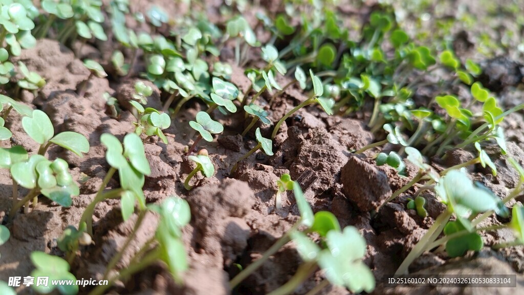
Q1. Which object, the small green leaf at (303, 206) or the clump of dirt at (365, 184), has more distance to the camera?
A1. the clump of dirt

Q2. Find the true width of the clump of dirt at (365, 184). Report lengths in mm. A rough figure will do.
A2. roughly 17 mm

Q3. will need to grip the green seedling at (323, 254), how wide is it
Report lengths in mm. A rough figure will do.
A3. roughly 21 mm

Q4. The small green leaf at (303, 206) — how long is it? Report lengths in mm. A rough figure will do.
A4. roughly 12 mm

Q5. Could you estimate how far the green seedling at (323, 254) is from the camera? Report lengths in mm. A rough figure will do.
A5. roughly 103 mm

